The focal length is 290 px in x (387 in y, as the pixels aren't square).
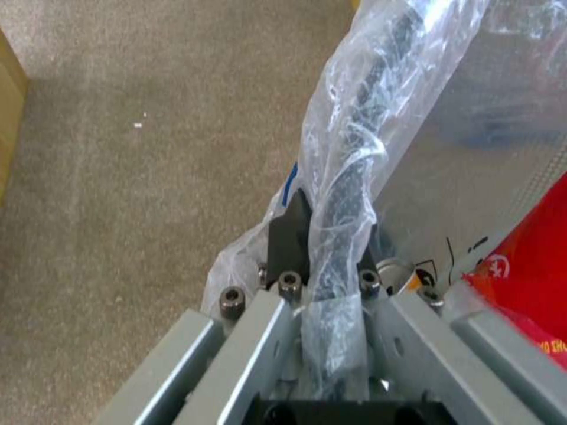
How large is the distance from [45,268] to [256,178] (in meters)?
0.290

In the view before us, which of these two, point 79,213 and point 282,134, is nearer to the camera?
point 79,213

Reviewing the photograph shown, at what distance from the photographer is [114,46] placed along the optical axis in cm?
54.7

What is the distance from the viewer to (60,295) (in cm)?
34.6

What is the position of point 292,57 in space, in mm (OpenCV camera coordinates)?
(22, -249, 608)

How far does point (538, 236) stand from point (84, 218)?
0.480m

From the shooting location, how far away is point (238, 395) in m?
0.066

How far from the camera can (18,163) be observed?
0.415 m

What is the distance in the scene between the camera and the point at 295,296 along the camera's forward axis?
101mm

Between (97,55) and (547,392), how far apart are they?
26.24 inches

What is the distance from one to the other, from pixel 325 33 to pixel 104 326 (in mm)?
614

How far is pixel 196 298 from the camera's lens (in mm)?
365

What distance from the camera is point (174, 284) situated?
1.214 feet

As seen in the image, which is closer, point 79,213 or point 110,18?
point 79,213

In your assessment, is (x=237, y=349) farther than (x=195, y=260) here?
No

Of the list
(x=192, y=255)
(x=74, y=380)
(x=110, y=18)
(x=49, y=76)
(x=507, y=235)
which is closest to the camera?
(x=507, y=235)

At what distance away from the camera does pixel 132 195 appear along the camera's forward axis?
0.416 meters

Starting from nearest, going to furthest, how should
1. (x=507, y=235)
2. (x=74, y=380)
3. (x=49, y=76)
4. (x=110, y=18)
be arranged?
1. (x=507, y=235)
2. (x=74, y=380)
3. (x=49, y=76)
4. (x=110, y=18)

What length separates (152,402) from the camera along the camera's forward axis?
66 millimetres

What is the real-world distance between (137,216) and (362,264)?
373 mm

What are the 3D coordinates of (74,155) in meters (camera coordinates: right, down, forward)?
(-0.314, -0.067, 0.433)

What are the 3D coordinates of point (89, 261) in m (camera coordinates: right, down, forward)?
(-0.248, 0.046, 0.368)

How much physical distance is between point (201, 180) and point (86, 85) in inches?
10.07
